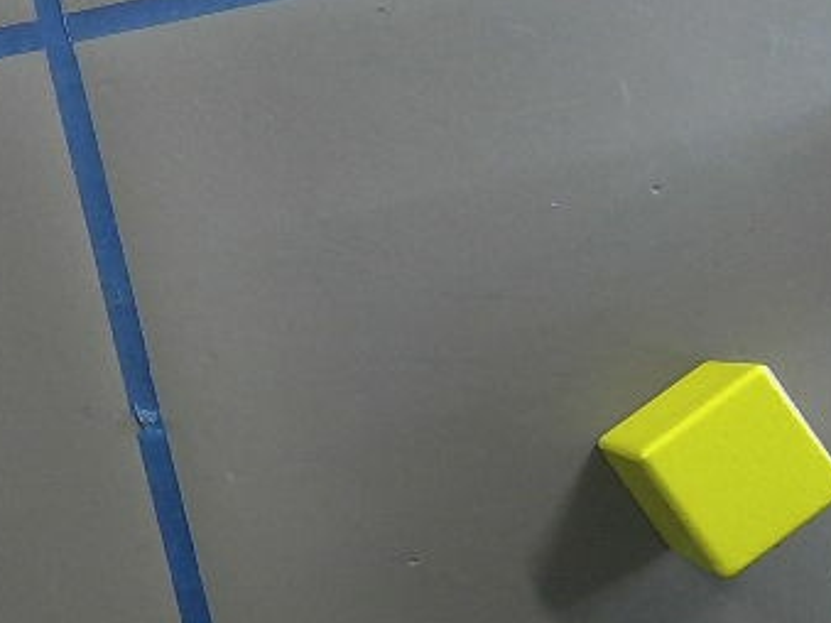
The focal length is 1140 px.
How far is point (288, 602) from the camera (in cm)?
38.9
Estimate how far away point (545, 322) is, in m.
0.394
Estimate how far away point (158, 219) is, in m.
0.384
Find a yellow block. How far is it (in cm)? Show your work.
Location: (724, 462)
Endpoints: (669, 387), (779, 540)
Apparent size = sqrt((779 - 669)**2 + (540 - 387)**2) = 188 px
Physical size ~ 6.1 cm
Depth = focal length * physical size / apparent size = 1140 * 6.1 / 188 = 37.0 cm
